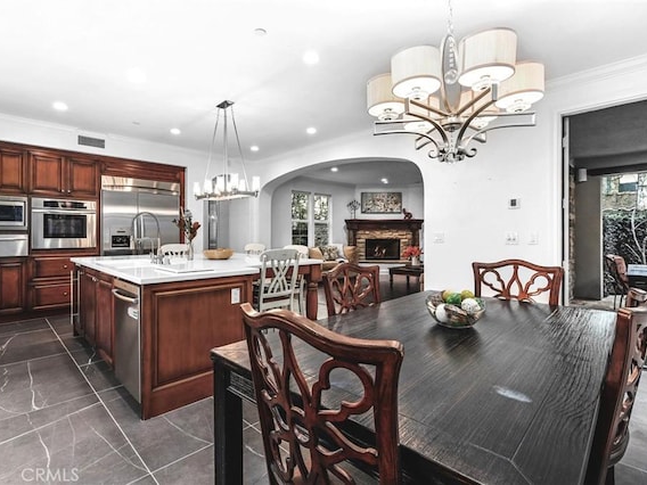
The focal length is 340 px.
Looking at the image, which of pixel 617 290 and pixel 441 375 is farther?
pixel 617 290

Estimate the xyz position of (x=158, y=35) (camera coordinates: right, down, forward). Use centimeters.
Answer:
(-121, -151, 247)

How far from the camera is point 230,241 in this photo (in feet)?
23.6

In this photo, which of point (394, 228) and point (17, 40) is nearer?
point (17, 40)

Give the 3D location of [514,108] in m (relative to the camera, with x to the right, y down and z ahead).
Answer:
(1.13, -0.79, 2.05)

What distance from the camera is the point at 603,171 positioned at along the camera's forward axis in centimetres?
609

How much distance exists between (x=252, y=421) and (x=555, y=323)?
1.77m

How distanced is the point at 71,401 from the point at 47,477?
2.73 ft

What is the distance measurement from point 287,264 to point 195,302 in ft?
2.95

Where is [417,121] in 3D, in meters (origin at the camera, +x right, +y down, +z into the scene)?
(0.65, -0.84, 2.39)

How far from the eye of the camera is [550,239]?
10.8 ft

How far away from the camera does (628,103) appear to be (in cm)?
304

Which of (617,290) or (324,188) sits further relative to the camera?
(324,188)

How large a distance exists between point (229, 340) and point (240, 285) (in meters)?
0.42

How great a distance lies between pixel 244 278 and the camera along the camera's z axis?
2640mm

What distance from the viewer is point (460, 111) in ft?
6.98

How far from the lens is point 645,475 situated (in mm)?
1688

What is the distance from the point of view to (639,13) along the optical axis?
7.48ft

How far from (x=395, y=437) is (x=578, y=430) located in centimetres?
45

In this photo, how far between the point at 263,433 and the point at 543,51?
331cm

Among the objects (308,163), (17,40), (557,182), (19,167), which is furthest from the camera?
(308,163)

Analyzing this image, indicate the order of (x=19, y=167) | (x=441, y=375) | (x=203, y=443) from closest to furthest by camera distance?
(x=441, y=375)
(x=203, y=443)
(x=19, y=167)

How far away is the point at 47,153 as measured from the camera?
449cm
